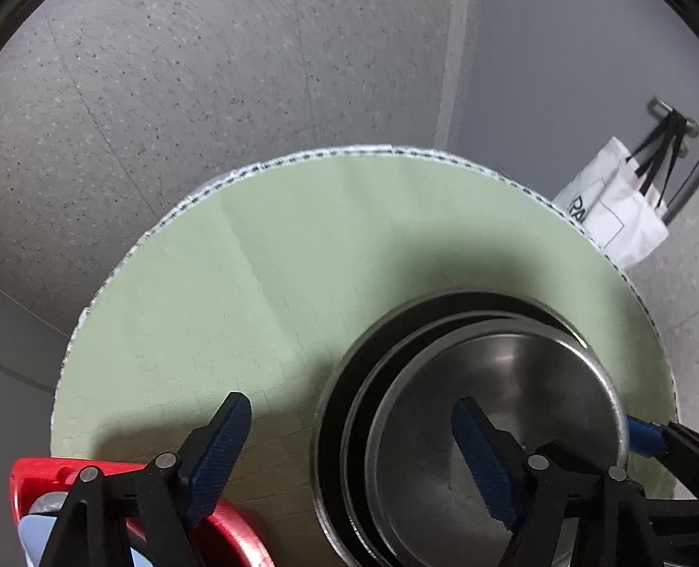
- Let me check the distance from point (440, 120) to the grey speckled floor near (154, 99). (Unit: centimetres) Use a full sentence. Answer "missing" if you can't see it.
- The distance of point (440, 120) from the grey speckled floor near (154, 99) is about 87.2 centimetres.
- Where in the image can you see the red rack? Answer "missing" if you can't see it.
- (232, 530)
